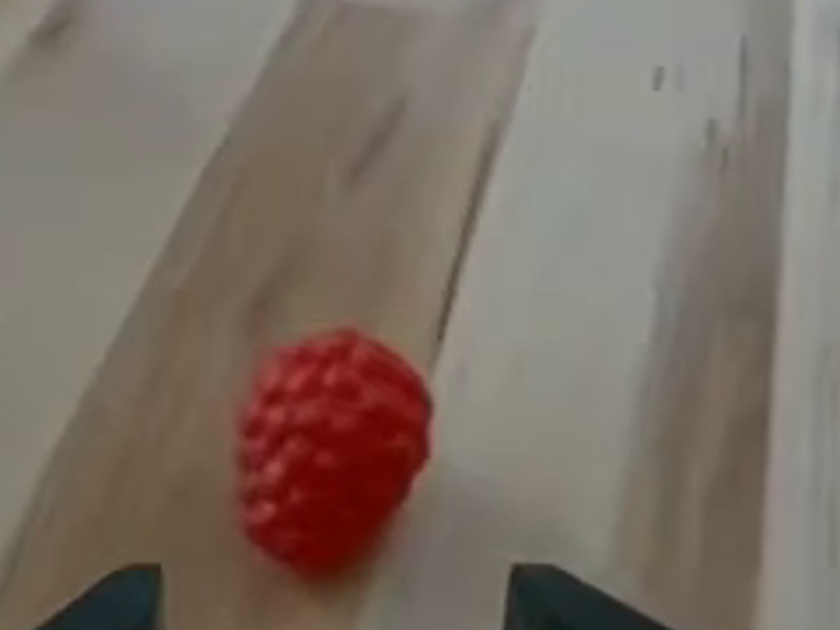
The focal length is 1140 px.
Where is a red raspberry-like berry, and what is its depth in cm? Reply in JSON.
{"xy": [334, 432], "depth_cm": 12.6}
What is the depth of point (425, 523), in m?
0.139
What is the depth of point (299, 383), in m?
0.129
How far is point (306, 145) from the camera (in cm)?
18.6
